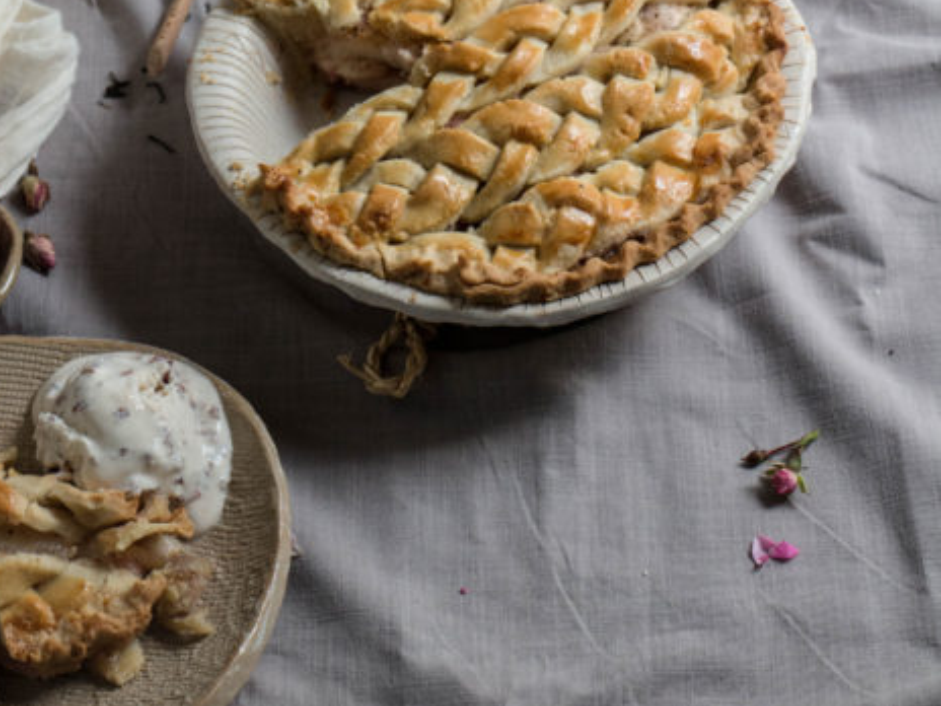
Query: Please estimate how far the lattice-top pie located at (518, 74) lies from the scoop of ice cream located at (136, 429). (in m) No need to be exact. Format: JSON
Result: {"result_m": 0.22}
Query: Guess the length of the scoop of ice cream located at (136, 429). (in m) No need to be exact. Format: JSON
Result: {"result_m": 0.08}
